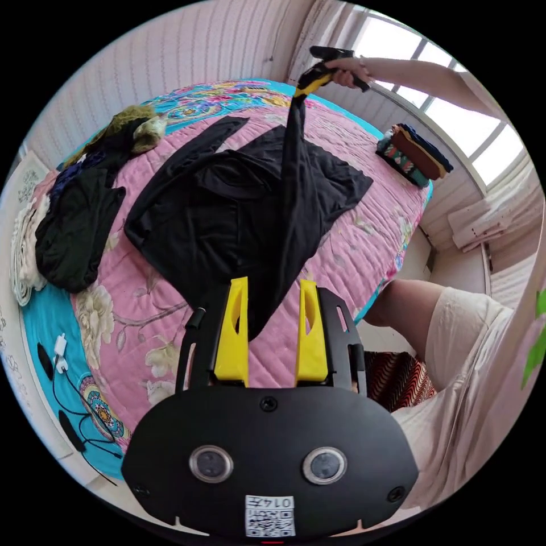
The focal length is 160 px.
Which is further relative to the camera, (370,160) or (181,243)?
(370,160)

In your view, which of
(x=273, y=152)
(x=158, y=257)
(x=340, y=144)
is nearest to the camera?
(x=158, y=257)

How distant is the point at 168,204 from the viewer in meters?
0.29

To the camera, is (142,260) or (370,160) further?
(370,160)

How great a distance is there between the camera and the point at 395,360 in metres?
0.40

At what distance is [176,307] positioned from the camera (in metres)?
0.24

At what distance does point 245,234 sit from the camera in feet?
0.97

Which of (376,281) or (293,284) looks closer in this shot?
(293,284)

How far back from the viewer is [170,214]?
29.0cm

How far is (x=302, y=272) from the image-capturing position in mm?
308

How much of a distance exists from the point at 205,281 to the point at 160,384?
20.6 centimetres

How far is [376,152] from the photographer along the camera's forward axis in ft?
1.89

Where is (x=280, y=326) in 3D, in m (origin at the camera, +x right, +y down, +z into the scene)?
(0.010, 0.085, 0.275)

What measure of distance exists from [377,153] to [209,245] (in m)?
0.94

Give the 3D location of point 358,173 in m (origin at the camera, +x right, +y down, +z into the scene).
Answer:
(0.287, -0.358, 0.432)

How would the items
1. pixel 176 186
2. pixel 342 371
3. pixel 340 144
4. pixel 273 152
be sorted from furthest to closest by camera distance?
pixel 340 144 → pixel 273 152 → pixel 176 186 → pixel 342 371

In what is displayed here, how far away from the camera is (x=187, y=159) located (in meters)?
0.33

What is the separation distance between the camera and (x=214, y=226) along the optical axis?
29.8cm

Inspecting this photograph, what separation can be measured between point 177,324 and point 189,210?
23.5cm

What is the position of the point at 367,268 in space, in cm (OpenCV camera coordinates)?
(22.3, -2.4, 34.6)

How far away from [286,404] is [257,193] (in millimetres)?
380

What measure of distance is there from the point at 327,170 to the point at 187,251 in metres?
0.48

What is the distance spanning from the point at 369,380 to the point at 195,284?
0.59 meters
